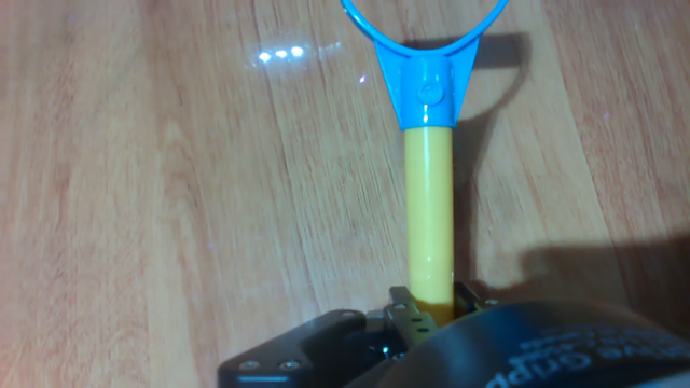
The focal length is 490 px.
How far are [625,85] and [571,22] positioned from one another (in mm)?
53

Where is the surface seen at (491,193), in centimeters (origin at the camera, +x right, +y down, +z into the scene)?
(8.3, -0.2, 29.0)

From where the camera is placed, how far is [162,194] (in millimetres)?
317

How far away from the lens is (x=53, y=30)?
0.362m

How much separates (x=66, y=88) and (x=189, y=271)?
166 millimetres

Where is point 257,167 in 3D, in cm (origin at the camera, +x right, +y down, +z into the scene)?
(-6.1, -1.8, 31.4)

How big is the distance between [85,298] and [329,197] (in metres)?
0.164

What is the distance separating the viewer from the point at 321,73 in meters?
0.325

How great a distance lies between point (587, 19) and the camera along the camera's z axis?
309 millimetres

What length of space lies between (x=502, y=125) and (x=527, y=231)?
67mm

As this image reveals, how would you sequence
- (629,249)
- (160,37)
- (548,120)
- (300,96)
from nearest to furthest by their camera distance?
1. (629,249)
2. (548,120)
3. (300,96)
4. (160,37)

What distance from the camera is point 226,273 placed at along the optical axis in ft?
0.978

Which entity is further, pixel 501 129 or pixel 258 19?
pixel 258 19

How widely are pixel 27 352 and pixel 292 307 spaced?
0.168 metres

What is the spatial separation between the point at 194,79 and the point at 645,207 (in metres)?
0.293

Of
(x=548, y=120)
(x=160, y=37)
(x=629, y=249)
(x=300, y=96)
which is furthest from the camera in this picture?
(x=160, y=37)

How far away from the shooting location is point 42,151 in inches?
13.26

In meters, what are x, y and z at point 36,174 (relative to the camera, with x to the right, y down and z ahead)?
(-0.215, -0.015, 0.333)

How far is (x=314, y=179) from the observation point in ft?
1.007

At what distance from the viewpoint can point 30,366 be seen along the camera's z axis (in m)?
0.298

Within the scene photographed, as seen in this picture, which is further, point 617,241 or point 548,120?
point 548,120

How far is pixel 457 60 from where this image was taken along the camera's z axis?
0.179 metres
